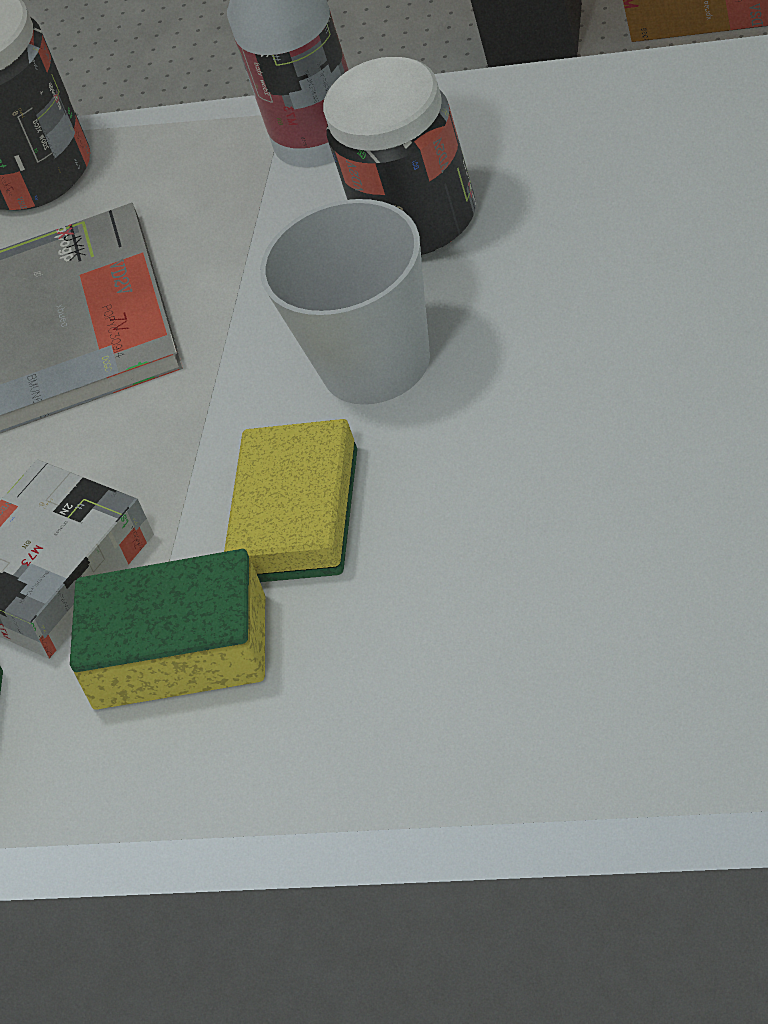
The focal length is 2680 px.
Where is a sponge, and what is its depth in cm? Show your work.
Position in the image: (294, 499)
Edge pixels: (233, 492), (350, 505)
Apparent span = √((350 - 233)² + (505 - 492)²) = 118 px
True span ≈ 6.2 cm
Distance from the camera = focal length × true span / apparent span = 2680 × 6.2 / 118 = 140.8 cm
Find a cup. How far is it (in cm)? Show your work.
Position in the image: (348, 274)
Edge pixels: (310, 210), (417, 380)
Apparent span = √((417 - 310)² + (380 - 210)²) = 201 px
True span ≈ 10.8 cm
Distance from the camera = focal length × true span / apparent span = 2680 × 10.8 / 201 = 144.0 cm
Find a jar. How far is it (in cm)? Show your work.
Position in the image: (400, 146)
Edge pixels: (367, 61), (431, 251)
Apparent span = √((431 - 367)² + (251 - 61)²) = 200 px
True span ≈ 11.2 cm
Distance from the camera = focal length × true span / apparent span = 2680 × 11.2 / 200 = 150.1 cm
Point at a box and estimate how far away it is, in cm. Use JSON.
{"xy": [59, 549], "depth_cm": 139.6}
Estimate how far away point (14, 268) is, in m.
1.581
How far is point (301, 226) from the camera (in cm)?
144.5
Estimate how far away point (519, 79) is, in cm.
160.8
